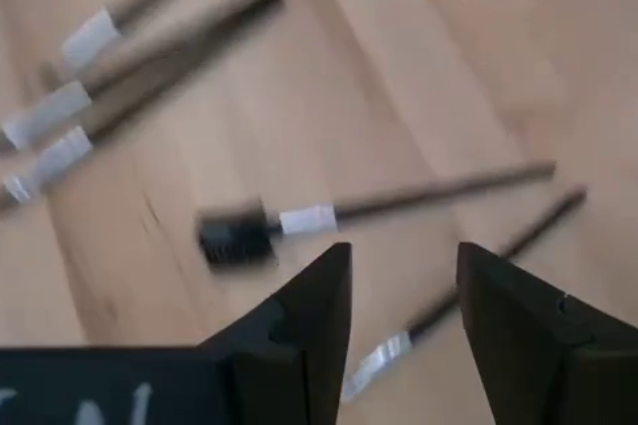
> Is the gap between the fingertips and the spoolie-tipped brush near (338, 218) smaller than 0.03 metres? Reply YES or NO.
NO.
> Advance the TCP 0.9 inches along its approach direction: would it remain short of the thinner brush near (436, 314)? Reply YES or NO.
YES.
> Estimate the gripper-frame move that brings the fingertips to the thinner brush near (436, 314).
Right by 1.6 centimetres / down by 4.4 centimetres / forward by 4.0 centimetres.
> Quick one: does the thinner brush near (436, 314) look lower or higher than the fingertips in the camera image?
Lower.
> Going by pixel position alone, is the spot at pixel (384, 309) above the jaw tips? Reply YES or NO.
NO.
